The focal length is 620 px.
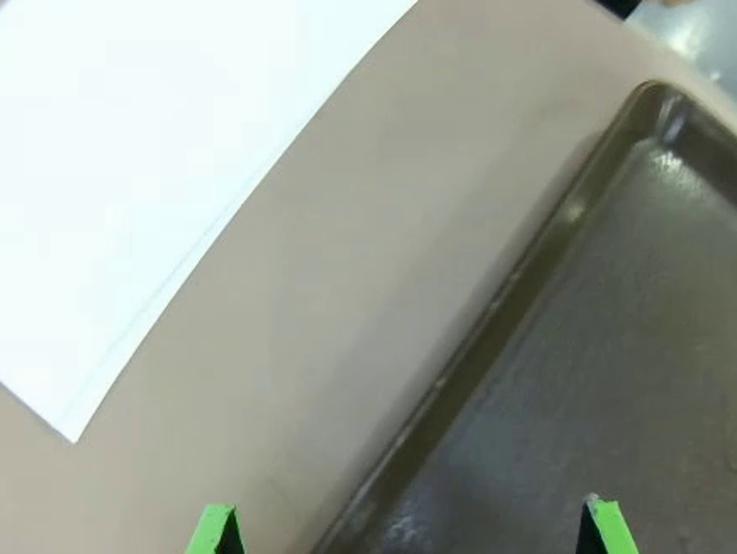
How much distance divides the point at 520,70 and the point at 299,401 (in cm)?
20.9

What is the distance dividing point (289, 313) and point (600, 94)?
0.208 m

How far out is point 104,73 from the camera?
295 millimetres

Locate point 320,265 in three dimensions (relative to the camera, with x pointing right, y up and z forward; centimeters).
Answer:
(-2.2, 0.5, 27.5)

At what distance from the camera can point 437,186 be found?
29.1 centimetres

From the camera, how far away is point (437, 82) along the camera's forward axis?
0.308 m

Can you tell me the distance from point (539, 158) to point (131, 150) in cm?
20.3

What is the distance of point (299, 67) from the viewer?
304 mm

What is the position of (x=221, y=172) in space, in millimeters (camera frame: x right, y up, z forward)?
(-70, 50, 284)

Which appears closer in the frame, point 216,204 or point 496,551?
point 496,551

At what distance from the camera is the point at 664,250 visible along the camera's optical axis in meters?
0.288

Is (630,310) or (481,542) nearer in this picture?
(481,542)

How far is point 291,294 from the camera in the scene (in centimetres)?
27.0

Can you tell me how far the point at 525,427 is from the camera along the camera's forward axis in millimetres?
256

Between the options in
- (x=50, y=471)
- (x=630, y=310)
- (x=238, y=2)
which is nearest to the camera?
(x=50, y=471)

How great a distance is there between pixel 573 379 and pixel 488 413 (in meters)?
0.044

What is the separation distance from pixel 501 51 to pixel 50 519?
12.84 inches

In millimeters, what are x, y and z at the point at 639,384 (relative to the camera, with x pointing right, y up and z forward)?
(128, -49, 266)

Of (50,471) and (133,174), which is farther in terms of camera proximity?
(133,174)

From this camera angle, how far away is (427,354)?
0.877 feet

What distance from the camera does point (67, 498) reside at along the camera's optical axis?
0.236 metres

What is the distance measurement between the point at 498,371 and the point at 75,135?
23.7 cm

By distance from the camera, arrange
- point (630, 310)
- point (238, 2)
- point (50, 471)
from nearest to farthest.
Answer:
point (50, 471) → point (630, 310) → point (238, 2)
